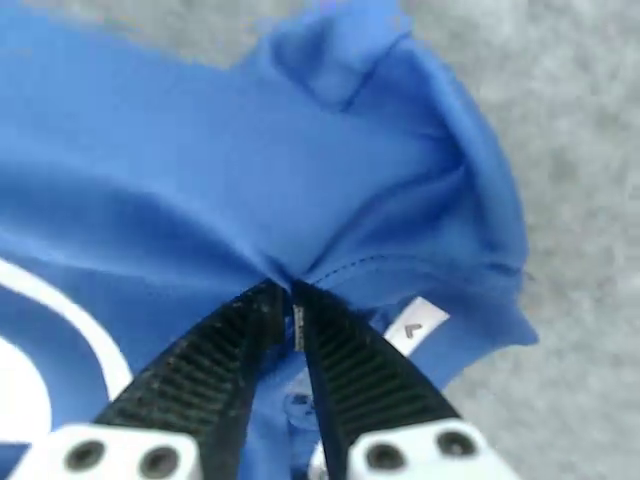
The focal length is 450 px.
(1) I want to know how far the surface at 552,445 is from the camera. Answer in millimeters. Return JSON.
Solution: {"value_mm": 144}
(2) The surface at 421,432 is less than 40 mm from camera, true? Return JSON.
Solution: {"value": false}
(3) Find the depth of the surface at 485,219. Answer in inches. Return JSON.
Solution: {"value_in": 3.9}
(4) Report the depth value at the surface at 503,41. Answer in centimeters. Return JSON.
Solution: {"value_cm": 8.5}
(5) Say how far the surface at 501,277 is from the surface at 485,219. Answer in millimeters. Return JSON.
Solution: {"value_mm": 18}
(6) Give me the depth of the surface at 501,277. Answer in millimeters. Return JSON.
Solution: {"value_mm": 109}
